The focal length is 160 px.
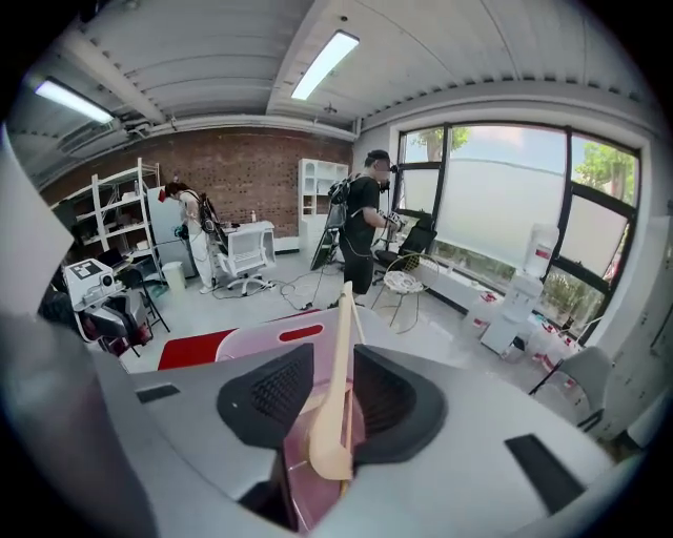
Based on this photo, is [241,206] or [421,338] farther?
[241,206]

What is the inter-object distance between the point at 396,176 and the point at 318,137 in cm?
186.6

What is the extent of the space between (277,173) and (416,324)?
347.6cm

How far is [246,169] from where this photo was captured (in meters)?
2.514

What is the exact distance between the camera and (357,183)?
44.95 inches

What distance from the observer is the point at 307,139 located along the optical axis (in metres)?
2.793

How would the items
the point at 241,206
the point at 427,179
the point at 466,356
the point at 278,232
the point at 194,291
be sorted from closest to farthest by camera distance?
the point at 466,356 → the point at 194,291 → the point at 427,179 → the point at 241,206 → the point at 278,232

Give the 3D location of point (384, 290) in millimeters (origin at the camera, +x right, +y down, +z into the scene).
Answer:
(756, 367, 2310)

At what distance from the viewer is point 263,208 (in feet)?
9.727

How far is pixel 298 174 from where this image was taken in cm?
302.5

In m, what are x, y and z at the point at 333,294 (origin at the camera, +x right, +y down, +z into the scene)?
(0.001, 0.400, 2.194)

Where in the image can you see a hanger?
(339, 388)

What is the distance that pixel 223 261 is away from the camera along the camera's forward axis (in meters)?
1.824

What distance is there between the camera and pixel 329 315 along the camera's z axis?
0.269m

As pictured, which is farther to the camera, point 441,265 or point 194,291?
point 441,265

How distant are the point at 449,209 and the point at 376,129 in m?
2.076

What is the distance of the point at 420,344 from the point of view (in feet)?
4.692

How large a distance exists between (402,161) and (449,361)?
10.694 feet
